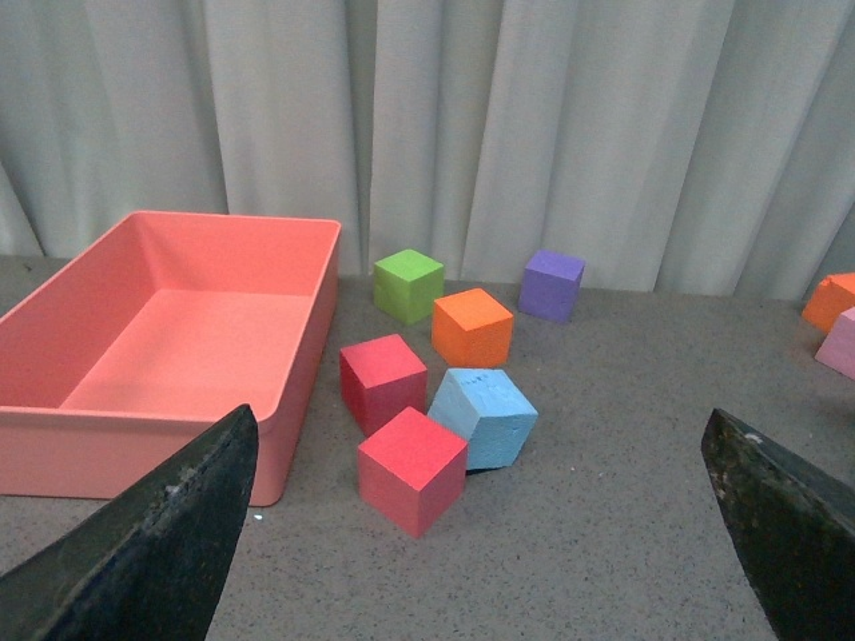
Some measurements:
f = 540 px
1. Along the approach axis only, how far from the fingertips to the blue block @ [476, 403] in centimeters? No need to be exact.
~25cm
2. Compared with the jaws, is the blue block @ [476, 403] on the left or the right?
right
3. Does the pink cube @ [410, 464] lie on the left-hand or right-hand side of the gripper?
left
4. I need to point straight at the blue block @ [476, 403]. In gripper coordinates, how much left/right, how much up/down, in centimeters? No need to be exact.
right: 3cm; down: 19cm
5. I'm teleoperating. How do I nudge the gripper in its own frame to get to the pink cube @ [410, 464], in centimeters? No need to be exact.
left: 2cm; down: 20cm; forward: 20cm
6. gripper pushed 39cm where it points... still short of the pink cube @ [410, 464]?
no
